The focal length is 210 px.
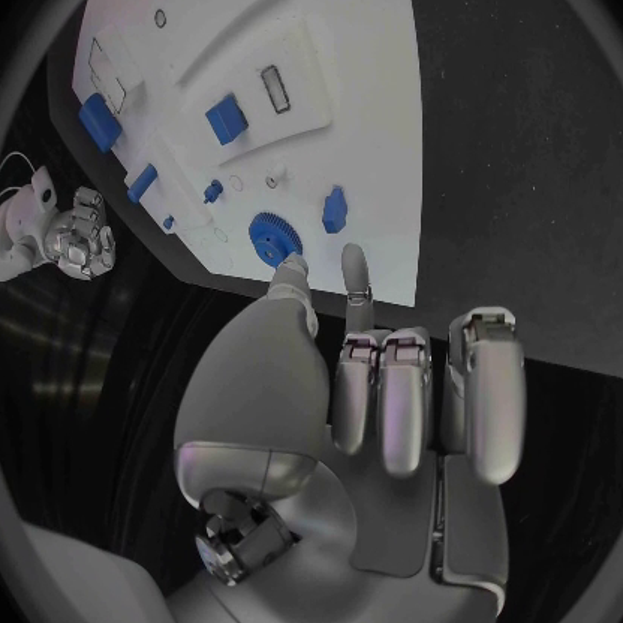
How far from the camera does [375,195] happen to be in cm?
13.2

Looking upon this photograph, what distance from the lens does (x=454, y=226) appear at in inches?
4.90

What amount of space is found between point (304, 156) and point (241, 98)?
0.178 feet

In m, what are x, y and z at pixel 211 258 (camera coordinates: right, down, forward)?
(-0.176, -0.075, 0.337)

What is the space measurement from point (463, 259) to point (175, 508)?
1.344 metres

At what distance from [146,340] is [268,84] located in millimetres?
1334

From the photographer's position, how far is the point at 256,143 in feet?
0.408

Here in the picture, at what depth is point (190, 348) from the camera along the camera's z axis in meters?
1.052

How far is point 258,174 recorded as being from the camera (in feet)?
0.518

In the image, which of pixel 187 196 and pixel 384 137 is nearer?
pixel 384 137

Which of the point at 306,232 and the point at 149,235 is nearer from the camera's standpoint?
the point at 306,232

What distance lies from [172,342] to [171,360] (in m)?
0.085

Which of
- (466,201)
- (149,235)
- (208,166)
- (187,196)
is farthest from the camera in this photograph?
(149,235)

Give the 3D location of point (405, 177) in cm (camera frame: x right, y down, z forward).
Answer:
(5.8, -6.9, 11.1)

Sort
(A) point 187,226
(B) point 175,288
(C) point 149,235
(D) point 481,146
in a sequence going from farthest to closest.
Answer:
(B) point 175,288, (C) point 149,235, (A) point 187,226, (D) point 481,146

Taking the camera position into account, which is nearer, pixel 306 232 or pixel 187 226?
pixel 306 232

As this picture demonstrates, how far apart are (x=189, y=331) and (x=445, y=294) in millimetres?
1237

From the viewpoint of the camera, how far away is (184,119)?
122mm

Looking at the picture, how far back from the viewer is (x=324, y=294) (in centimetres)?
29.2

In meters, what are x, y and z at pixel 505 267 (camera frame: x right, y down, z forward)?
(0.161, -0.030, 0.121)

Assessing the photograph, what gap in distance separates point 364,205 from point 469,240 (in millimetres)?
86

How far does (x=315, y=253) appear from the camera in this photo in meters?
0.216

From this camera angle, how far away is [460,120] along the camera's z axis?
73 millimetres
